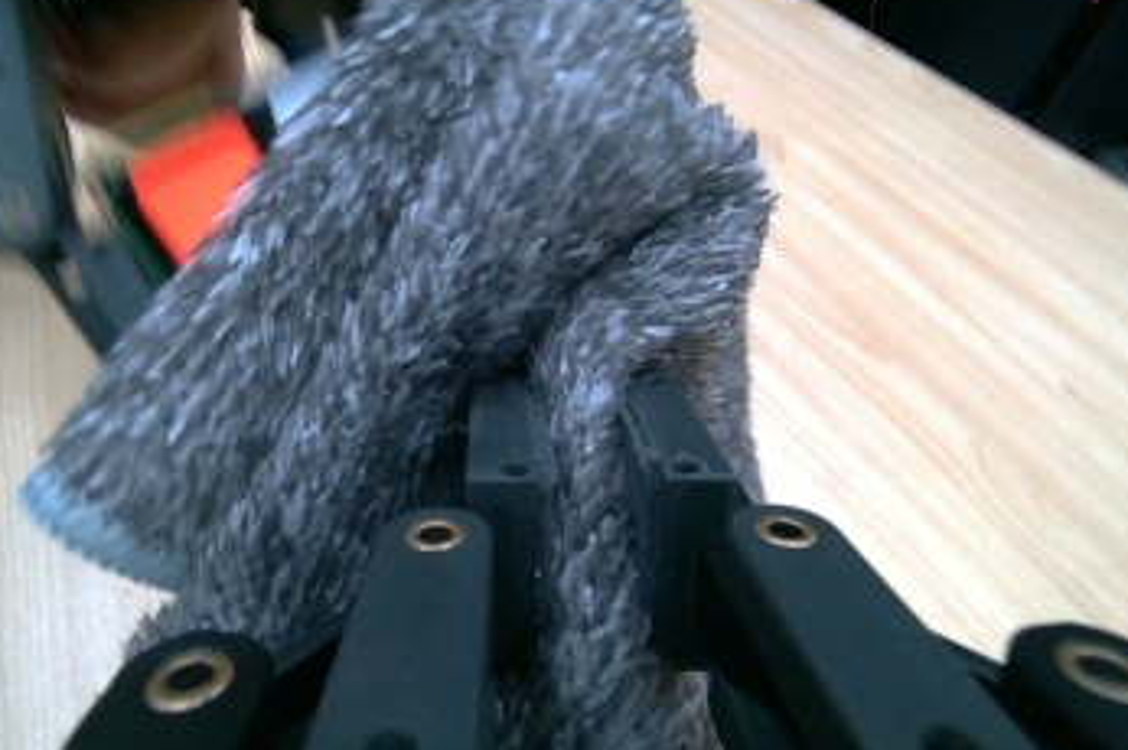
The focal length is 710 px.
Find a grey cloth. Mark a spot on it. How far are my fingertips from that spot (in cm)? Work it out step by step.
Where the fingertips would meet: at (566, 409), depth ≈ 11.2 cm
Grey cloth: at (441, 255), depth ≈ 8.5 cm
Forward = object depth − fingertip depth = 8.5 − 11.2 = -2.7 cm
Right of the fingertips ≈ -1.7 cm
Down from the fingertips ≈ -2.0 cm
Total distance = √(forward² + right² + down²) = √((-2.7)² + (-1.7)² + (-2.0)²) = 3.8 cm
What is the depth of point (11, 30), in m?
0.10
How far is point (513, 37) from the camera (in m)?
0.09
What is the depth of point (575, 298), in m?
0.10
